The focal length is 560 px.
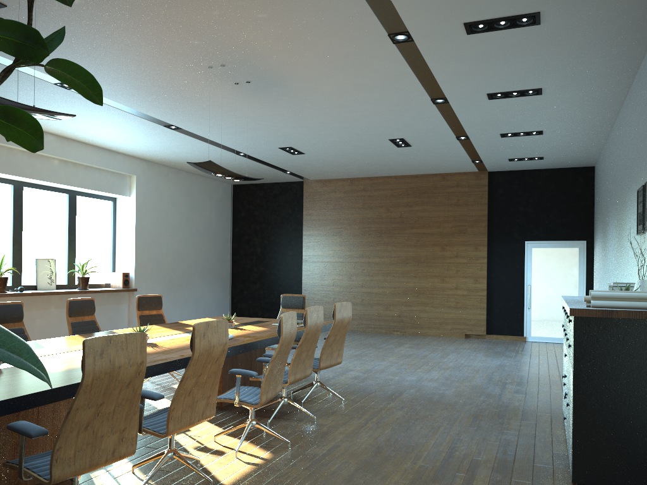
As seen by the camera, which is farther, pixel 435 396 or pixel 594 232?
pixel 594 232

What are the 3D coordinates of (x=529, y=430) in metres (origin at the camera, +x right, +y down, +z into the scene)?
(1.92, 1.52, 5.24)

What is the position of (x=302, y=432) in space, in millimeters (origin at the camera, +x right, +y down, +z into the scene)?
(-186, 1488, 5059)

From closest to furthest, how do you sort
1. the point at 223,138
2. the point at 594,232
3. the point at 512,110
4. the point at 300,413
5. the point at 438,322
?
1. the point at 300,413
2. the point at 512,110
3. the point at 223,138
4. the point at 594,232
5. the point at 438,322

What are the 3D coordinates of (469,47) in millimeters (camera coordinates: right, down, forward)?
(1455, -2202, 5566)

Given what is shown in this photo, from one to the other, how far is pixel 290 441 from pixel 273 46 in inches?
150

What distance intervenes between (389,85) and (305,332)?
3.33 meters

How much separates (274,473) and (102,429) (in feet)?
4.83

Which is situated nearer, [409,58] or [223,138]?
[409,58]

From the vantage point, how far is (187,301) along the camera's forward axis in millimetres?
13050

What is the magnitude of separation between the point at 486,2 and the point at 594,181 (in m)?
8.18

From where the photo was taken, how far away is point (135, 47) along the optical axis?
570 centimetres

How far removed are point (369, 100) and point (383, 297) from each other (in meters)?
6.53

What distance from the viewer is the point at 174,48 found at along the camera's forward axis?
571 centimetres

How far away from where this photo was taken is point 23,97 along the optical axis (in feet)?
24.4

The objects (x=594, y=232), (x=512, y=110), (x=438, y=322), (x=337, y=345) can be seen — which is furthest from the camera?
(x=438, y=322)

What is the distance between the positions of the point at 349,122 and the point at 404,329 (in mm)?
5990

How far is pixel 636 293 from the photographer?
385cm

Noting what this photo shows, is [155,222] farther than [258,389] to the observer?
Yes

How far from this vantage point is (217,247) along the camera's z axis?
14.2 meters

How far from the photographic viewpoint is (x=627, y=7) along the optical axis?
4693 mm

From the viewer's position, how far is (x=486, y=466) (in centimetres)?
425

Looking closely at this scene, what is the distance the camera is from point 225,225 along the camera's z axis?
14582 mm
